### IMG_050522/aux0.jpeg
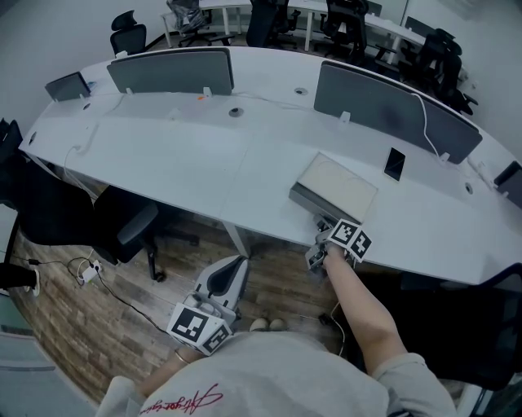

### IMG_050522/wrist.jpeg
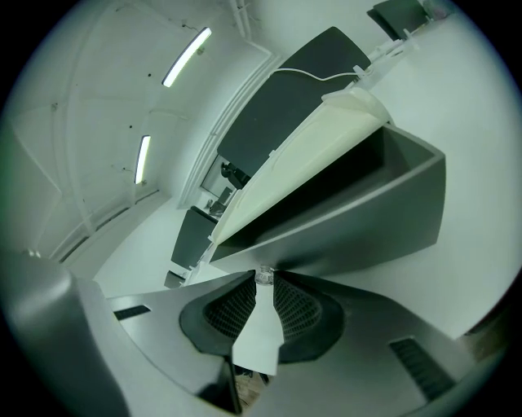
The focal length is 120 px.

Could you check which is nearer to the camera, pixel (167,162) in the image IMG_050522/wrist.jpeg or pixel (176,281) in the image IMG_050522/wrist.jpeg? pixel (176,281) in the image IMG_050522/wrist.jpeg
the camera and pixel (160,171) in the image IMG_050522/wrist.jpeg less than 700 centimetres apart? yep
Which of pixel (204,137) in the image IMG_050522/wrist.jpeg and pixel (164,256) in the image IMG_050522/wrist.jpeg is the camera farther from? pixel (204,137) in the image IMG_050522/wrist.jpeg
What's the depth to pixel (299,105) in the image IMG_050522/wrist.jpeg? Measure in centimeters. about 37 centimetres
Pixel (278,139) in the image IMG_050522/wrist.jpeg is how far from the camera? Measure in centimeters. about 44 centimetres
